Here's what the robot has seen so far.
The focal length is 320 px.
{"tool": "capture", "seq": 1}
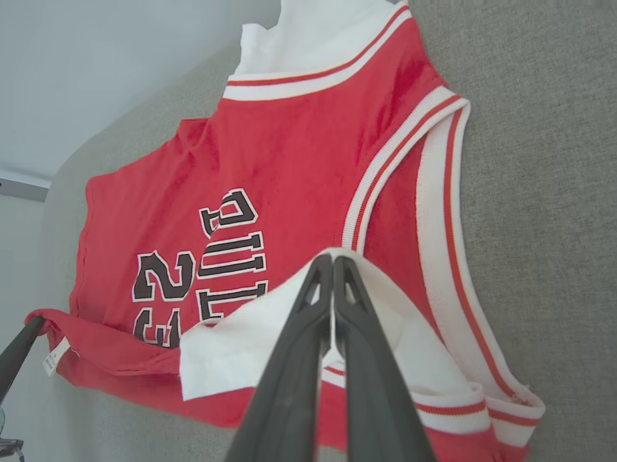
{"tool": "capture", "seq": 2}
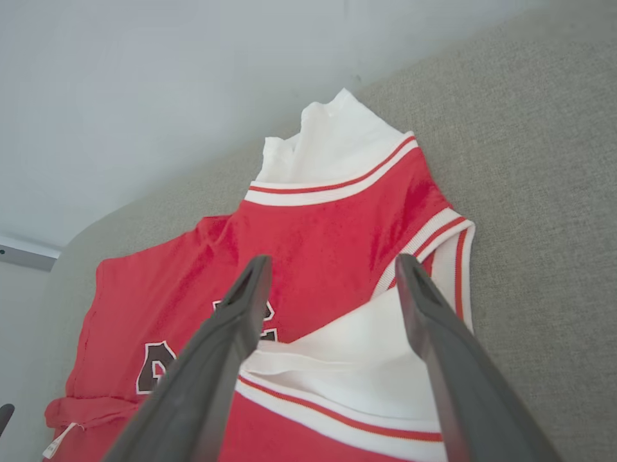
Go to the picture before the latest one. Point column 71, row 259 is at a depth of 16.6 inches.
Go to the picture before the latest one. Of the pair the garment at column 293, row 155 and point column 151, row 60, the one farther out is point column 151, row 60.
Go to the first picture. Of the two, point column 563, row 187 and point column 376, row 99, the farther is point column 376, row 99.
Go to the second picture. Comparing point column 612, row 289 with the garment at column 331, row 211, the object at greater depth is the garment at column 331, row 211.
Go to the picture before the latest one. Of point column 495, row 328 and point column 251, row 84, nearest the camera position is point column 495, row 328.
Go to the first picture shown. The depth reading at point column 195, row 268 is 9.9 inches.
